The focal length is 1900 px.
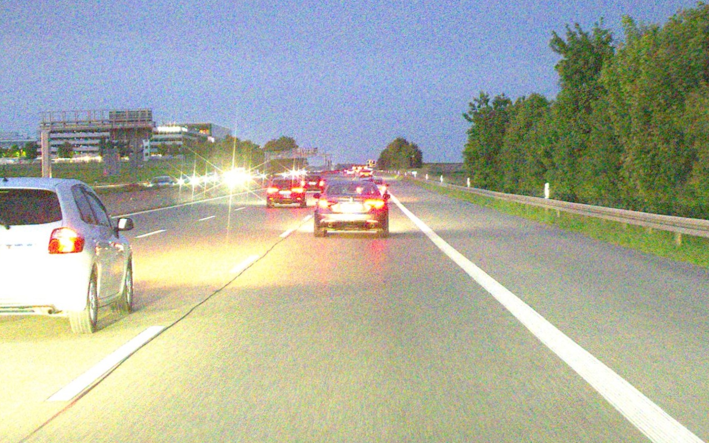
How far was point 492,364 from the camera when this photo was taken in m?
15.7

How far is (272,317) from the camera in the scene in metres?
20.7

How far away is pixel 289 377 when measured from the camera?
14560 mm

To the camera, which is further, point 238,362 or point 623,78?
point 623,78

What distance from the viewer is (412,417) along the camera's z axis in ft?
40.0

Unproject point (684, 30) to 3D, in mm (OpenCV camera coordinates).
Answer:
(10985, -6326, 62850)

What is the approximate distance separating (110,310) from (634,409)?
7340mm

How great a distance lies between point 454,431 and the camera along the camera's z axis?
11560 mm

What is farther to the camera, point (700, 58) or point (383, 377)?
point (700, 58)

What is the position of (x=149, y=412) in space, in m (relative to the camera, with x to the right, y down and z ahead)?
(-1.34, 1.24, 12.44)

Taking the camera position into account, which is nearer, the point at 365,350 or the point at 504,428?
the point at 504,428

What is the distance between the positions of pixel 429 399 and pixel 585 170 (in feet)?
219

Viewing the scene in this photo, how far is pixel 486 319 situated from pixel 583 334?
6.50ft

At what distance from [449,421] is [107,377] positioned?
349cm

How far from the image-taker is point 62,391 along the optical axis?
13506mm

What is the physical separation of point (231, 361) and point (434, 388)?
97.1 inches

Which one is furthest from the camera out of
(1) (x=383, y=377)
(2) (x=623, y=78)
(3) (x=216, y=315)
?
(2) (x=623, y=78)

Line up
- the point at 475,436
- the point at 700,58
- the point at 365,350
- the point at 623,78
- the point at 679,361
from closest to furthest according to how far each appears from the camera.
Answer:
the point at 475,436 < the point at 679,361 < the point at 365,350 < the point at 700,58 < the point at 623,78

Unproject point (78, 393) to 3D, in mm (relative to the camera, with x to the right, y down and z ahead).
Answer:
(-1930, 1195, 13353)

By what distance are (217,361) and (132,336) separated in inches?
109

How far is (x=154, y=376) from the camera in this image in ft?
47.7

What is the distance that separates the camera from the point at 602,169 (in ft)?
230

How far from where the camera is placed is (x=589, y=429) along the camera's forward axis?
1176cm
